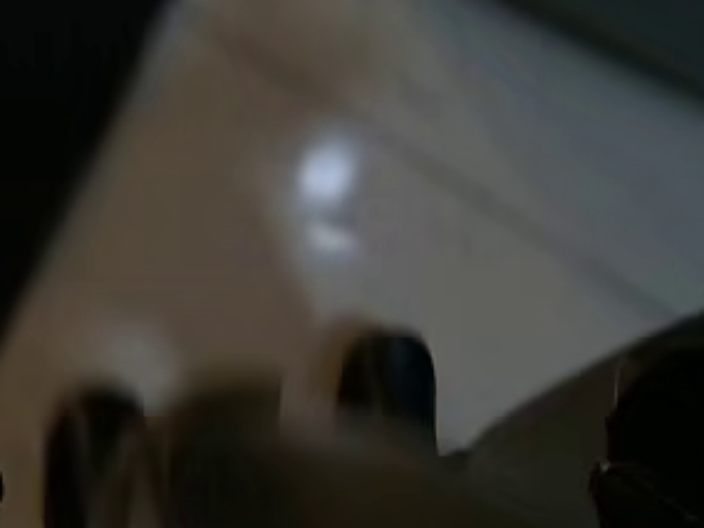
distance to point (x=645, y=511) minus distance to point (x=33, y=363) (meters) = -0.47
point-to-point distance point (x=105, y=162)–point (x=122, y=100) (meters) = 0.04
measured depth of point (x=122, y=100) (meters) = 0.60
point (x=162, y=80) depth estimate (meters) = 0.61
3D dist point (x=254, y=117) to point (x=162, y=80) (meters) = 0.06
